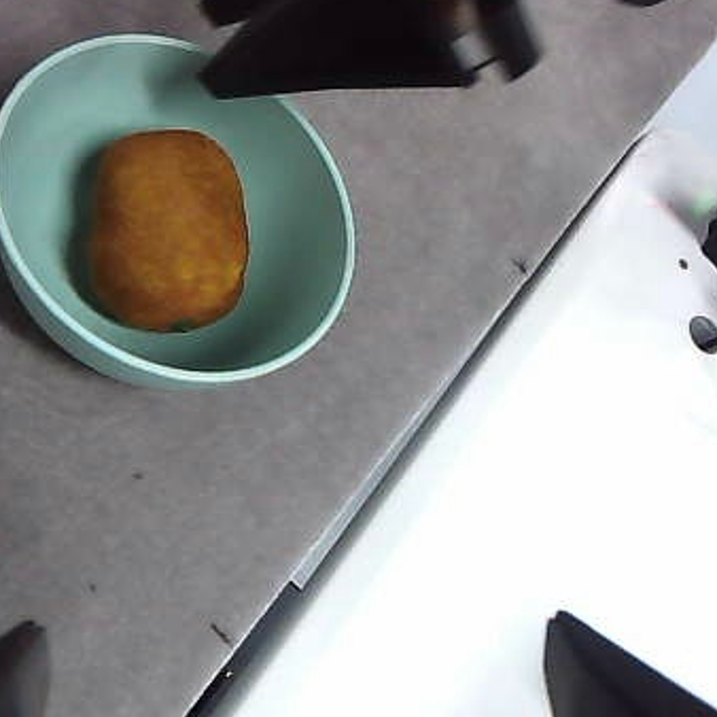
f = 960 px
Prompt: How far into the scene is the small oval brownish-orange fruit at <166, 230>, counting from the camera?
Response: 31cm

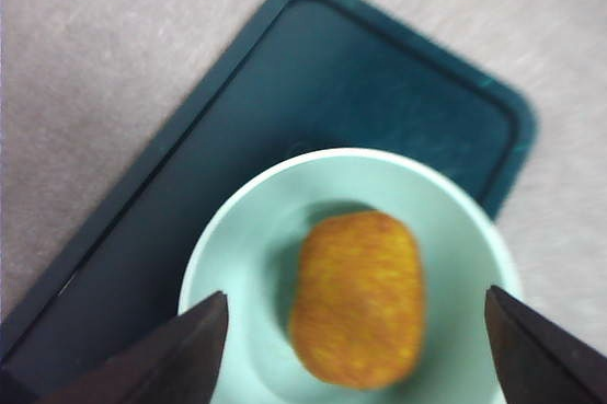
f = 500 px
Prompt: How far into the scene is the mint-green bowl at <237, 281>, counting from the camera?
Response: 21cm

